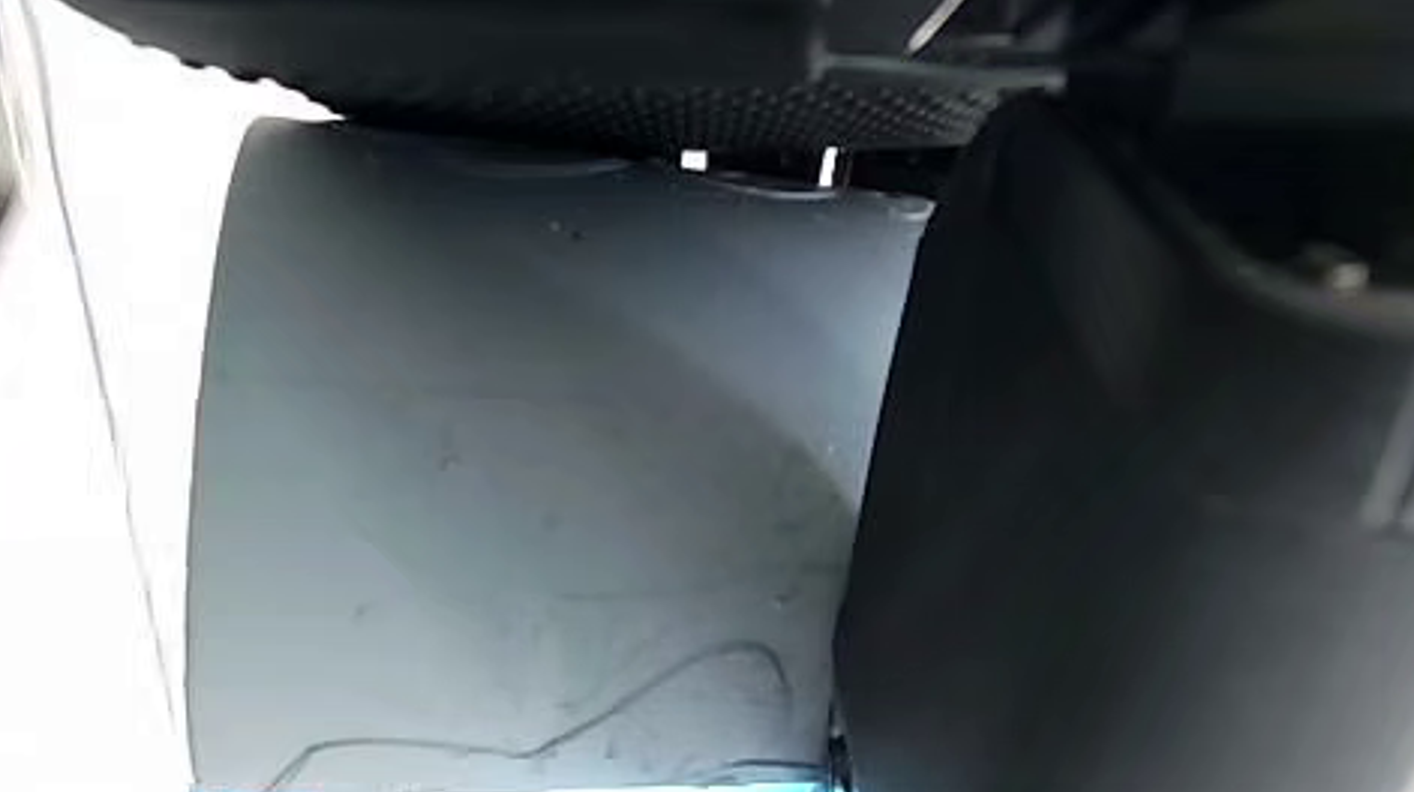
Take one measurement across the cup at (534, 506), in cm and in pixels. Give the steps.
Real span ≈ 5.6 cm
Edges: (497, 789), (580, 161)
Span in the image = √((580 - 497)² + (789 - 161)²) = 633 px
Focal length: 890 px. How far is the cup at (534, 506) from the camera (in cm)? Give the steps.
Depth = focal length · real span / span in the image = 890 · 5.6 / 633 = 7.9 cm
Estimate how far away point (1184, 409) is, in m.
0.045
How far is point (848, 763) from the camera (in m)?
0.080
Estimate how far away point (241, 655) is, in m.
0.075
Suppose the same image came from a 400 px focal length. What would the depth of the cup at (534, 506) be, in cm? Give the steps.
Depth = focal length · real span / span in the image = 400 · 5.6 / 633 = 3.5 cm
